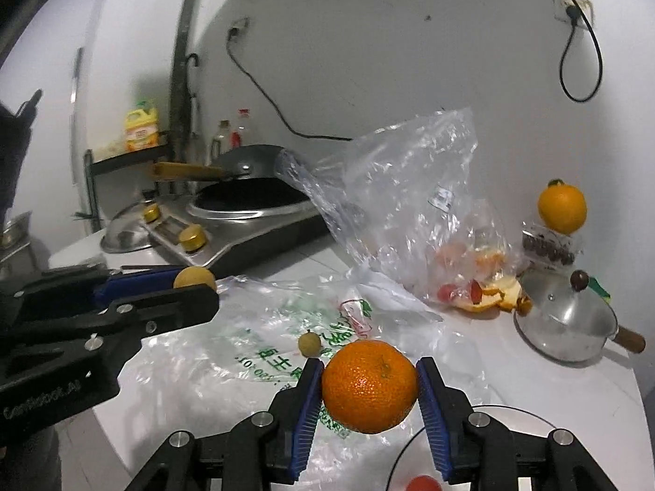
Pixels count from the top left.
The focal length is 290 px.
- Grasp planning: width of the orange fruit located at [369, 383] (metres)?
- around 0.035m
- Estimate, in the real 3D scene, the distance from the steel pot located at [561, 307] to the orange fruit located at [369, 383]. Report lengths in metres.
- around 0.337m
- Is the orange fruit located at [369, 383] nearer to the camera than the steel pot located at [561, 307], or the other way round?
- the orange fruit
